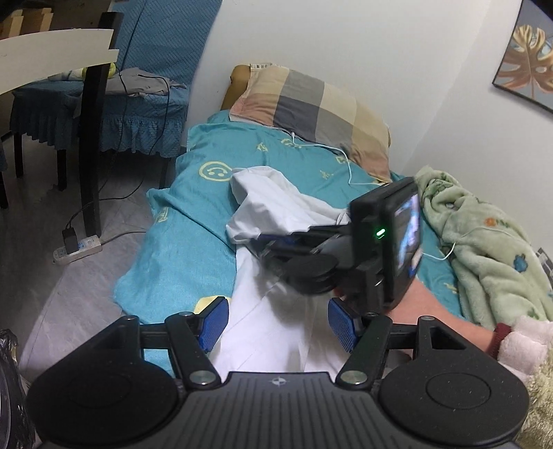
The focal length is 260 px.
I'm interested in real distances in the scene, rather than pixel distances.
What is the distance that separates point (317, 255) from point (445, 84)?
1579mm

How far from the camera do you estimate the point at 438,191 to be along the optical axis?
86.0cm

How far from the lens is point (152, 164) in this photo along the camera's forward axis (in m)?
1.095

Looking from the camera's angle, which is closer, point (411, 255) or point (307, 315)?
point (411, 255)

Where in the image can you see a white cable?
(349, 169)

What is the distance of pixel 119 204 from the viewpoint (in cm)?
87.8

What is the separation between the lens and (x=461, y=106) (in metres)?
1.030

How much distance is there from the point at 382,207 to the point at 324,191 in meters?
0.473

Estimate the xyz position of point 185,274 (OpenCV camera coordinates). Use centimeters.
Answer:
(-11.5, 4.1, 30.2)

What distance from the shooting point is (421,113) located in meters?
1.211

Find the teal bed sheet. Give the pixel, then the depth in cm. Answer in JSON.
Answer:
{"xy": [180, 242], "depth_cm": 34.2}

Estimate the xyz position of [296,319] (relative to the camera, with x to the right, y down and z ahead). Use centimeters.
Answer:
(2.0, 9.0, 28.6)

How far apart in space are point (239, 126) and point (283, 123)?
0.741 feet

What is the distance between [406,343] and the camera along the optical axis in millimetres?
88

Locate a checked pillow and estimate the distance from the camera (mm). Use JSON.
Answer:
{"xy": [311, 111], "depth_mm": 933}

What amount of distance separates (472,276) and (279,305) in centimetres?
55.0

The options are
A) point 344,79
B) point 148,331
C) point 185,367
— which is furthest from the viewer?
point 344,79

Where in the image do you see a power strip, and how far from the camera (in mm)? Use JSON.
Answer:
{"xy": [82, 250], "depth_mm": 640}

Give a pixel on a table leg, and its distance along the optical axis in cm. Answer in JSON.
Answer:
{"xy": [92, 138], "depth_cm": 51.3}

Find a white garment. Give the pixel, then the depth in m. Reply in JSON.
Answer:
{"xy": [277, 325], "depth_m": 0.273}

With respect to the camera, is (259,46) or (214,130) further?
(259,46)

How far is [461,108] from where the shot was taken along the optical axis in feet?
3.376

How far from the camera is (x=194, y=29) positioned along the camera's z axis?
83.9cm
